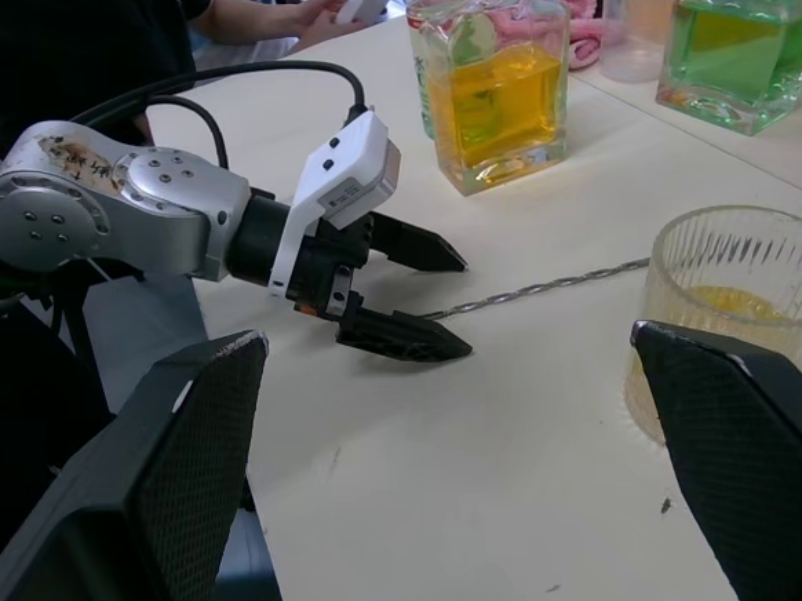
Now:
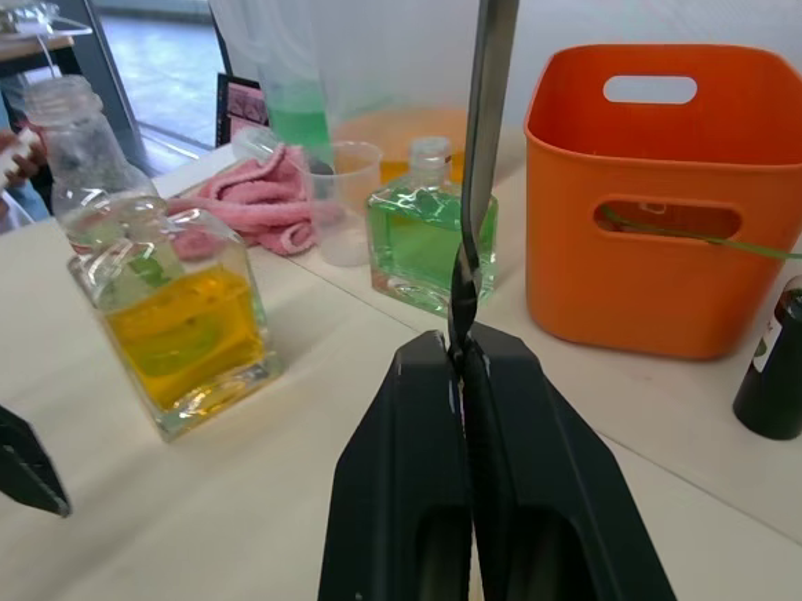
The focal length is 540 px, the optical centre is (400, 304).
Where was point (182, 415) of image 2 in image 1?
[477, 178]
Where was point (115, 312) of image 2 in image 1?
[457, 66]
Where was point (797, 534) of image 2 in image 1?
out of view
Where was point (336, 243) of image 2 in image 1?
[621, 61]
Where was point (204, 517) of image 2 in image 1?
[499, 247]
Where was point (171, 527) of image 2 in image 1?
[473, 249]
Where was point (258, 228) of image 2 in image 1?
hidden
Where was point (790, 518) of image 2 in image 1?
out of view
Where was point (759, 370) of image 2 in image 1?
out of view
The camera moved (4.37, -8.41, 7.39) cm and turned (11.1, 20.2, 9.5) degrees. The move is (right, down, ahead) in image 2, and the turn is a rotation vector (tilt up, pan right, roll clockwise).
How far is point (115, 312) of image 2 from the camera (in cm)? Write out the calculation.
In image 1: (457, 66)
Lens distortion: small
With the camera's turn undone = (457, 66) rotated by (-11.1, -20.2, -9.5) degrees = (235, 187)
Disparity in y = 187 − 312 = -125 px
Pixels from centre = 187 − 304 = -117 px
Depth = (focal length × move down − pixels from centre × move ahead) / disparity = (540 × (-8.41) − (-117) × 7.39) / (-125) = (-4541.4 − (-864.63)) / (-125) = -3676.77 / (-125) = 29.4 cm
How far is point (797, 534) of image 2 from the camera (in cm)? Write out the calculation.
In image 1: out of view, so can't triangulate
Depth ≈ 26.2 cm
